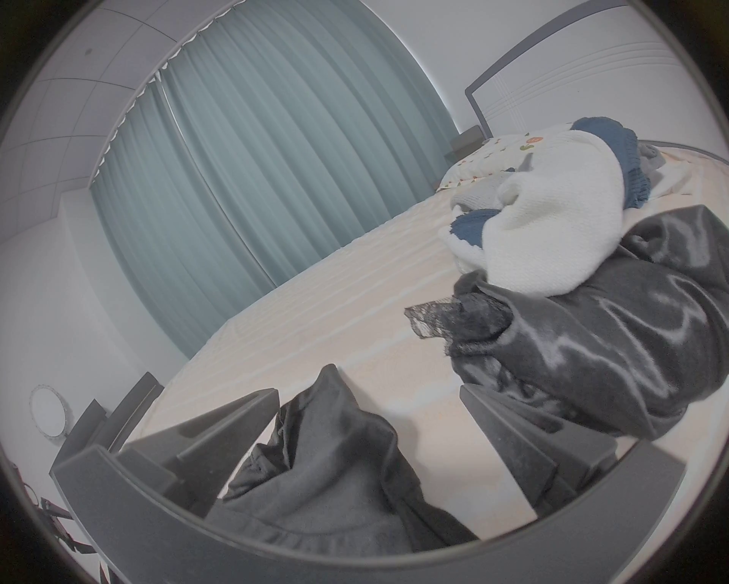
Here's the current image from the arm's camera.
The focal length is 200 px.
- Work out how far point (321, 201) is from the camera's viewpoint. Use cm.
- ~122.9 cm
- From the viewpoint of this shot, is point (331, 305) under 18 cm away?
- no
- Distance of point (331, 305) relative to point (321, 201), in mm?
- ~1082 mm
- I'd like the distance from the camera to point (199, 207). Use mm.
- ~1173 mm
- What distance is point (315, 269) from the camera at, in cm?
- ~86.6 cm
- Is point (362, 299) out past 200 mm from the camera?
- yes
